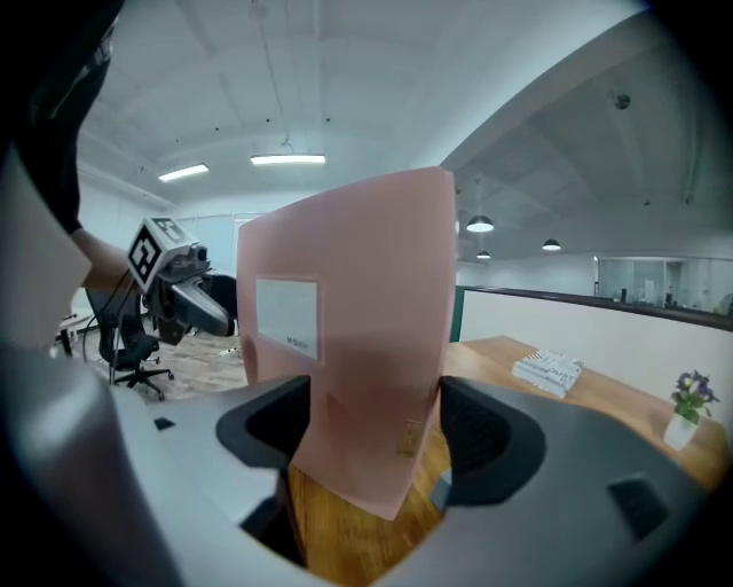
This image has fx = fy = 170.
From the camera's viewpoint, the farther of the surface at (x=297, y=172) and the surface at (x=401, y=131) is the surface at (x=297, y=172).
Looking at the surface at (x=529, y=342) and the surface at (x=347, y=266), what sits nearer the lens is the surface at (x=347, y=266).
From where the picture was taken, the surface at (x=368, y=263) is about 0.09 meters away.
Of the surface at (x=411, y=159) and the surface at (x=372, y=383), the one farther from the camera is the surface at (x=411, y=159).
